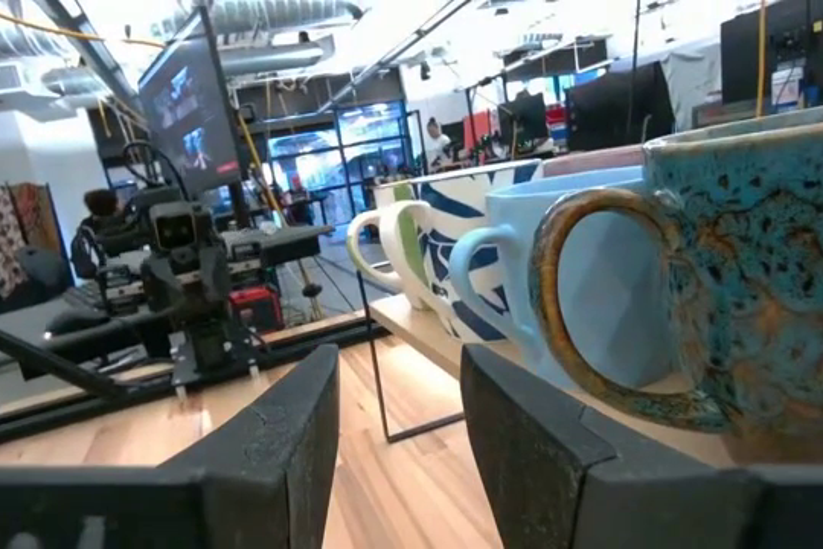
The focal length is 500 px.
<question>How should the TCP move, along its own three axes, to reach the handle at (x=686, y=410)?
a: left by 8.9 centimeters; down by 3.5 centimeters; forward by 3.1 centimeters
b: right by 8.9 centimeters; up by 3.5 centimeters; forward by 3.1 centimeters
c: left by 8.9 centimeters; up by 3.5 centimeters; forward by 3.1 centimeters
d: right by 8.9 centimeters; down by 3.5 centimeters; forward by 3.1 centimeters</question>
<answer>d</answer>
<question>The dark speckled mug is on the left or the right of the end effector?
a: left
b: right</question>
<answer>b</answer>
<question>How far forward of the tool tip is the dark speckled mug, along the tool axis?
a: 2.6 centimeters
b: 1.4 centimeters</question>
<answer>a</answer>
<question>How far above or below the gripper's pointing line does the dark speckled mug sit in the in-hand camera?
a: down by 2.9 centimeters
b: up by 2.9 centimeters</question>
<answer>b</answer>
